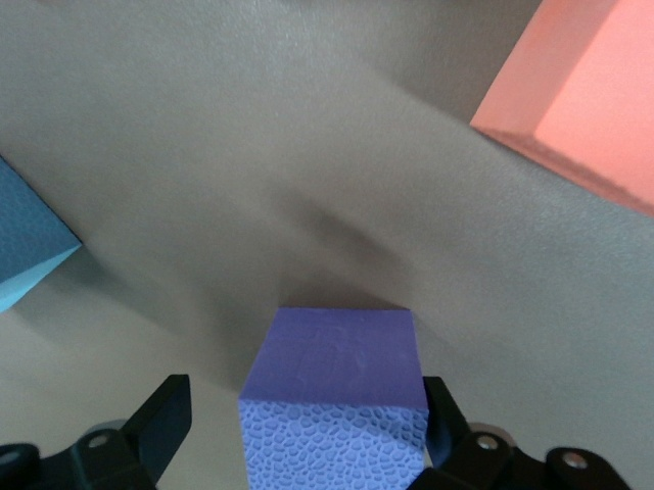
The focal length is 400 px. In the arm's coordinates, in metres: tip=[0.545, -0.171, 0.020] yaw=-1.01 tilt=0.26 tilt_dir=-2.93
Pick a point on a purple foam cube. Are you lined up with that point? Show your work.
Purple foam cube: pixel (332, 402)
Spot straight below the gripper: (305, 398)
Gap right in the picture ≈ 0.014 m
Gap up in the picture ≈ 0.026 m
Picture right, in the arm's axes = (cos(yaw), sin(yaw)) = (cos(-1.01), sin(-1.01)) = (0.532, -0.847)
Picture up, in the arm's axes = (-sin(yaw), cos(yaw)) = (0.847, 0.532)
Move = gap right × picture right + gap up × picture up = 0.014 × (0.532, -0.847) + 0.026 × (0.847, 0.532) = (0.029, 0.002) m
Goal = tip + move = (0.545, -0.171) + (0.029, 0.002) = (0.574, -0.169) m
Length of the move = √(0.029² + 0.002²) = 0.029 m
Lined up (within 0.02 m)? 0.029 ≥ 0.02, so no
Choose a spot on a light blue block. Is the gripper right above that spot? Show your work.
Light blue block: pixel (37, 242)
Spot straight below the gripper: (305, 398)
Gap right in the picture ≈ -0.111 m
Gap up in the picture ≈ 0.065 m
Picture right, in the arm's axes = (cos(yaw), sin(yaw)) = (cos(-1.01), sin(-1.01)) = (0.532, -0.847)
Picture up, in the arm's axes = (-sin(yaw), cos(yaw)) = (0.847, 0.532)
Move = gap right × picture right + gap up × picture up = -0.111 × (0.532, -0.847) + 0.065 × (0.847, 0.532) = (-0.004, 0.129) m
Goal = tip + move = (0.545, -0.171) + (-0.004, 0.129) = (0.541, -0.042) m
Length of the move = √((-0.004)² + 0.129²) = 0.129 m
Lined up (within 0.02 m)? 0.129 ≥ 0.02, so no
